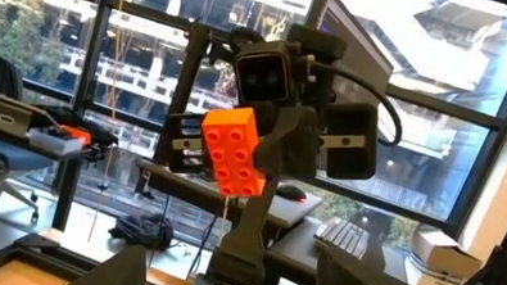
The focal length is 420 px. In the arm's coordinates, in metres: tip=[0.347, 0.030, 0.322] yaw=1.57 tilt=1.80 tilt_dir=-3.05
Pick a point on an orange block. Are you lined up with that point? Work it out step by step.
Orange block: pixel (229, 126)
Where the gripper would land if lowered straight down: below the image
Offset right in the image ≈ -0.005 m
Offset up in the image ≈ 0.177 m
Image right, in the arm's axes = (cos(yaw), sin(yaw)) = (cos(1.57), sin(1.57)) = (0.001, 1.000)
Image up, in the arm's axes = (-sin(yaw), cos(yaw)) = (-1.000, 0.001)
Move = offset right · image right + offset up · image up = -0.005 · (0.001, 1.000) + 0.177 · (-1.000, 0.001) = (-0.177, -0.005) m
Target = tip + move = (0.347, 0.030) + (-0.177, -0.005) = (0.170, 0.025) m
Length of the move = √((-0.177)² + (-0.005)²) = 0.177 m
Lined up (within 0.02 m)? 0.177 ≥ 0.02, so no
